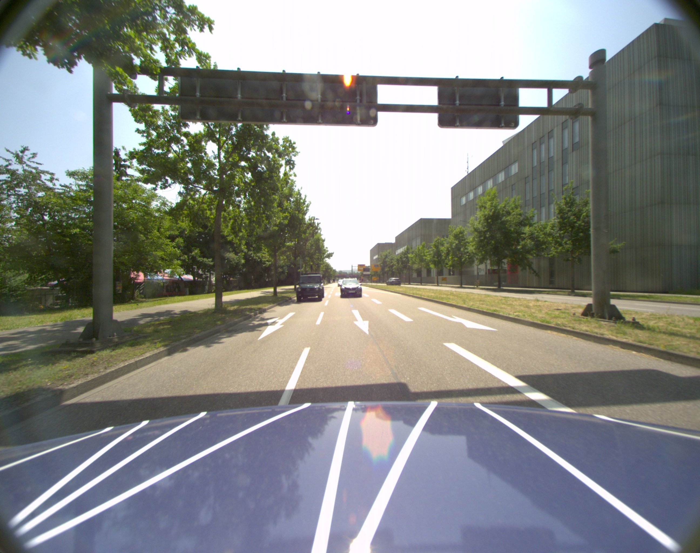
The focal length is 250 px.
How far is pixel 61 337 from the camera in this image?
6916 millimetres

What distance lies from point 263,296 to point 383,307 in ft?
40.0

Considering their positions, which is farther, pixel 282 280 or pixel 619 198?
pixel 282 280

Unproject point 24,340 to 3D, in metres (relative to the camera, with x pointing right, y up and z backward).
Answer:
(-8.85, -1.65, -6.66)

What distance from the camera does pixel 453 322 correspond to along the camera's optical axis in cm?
846

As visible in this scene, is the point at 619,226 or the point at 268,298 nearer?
the point at 268,298

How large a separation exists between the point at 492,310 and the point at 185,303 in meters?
17.2

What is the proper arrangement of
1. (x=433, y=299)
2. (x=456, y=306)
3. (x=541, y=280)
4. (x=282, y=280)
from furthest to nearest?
(x=282, y=280) > (x=541, y=280) > (x=433, y=299) > (x=456, y=306)

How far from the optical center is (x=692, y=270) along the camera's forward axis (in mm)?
21282

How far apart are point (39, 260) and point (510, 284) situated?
50518mm

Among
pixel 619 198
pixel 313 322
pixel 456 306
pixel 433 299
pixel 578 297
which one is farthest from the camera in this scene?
pixel 619 198

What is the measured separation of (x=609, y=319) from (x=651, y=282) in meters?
25.3

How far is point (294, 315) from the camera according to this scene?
1146cm

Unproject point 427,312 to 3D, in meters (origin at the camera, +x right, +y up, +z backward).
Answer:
(3.34, -1.48, -10.86)

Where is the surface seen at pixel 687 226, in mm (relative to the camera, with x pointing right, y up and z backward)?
(29068, 4582, -21270)

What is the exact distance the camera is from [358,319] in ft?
32.3

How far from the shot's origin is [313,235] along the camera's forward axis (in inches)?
1221

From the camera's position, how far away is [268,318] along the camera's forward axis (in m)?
10.9

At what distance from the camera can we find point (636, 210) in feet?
74.4

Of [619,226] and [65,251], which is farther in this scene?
[619,226]

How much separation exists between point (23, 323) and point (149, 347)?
9063 mm

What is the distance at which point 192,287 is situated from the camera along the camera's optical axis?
30.8 m

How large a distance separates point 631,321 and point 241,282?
48837 millimetres
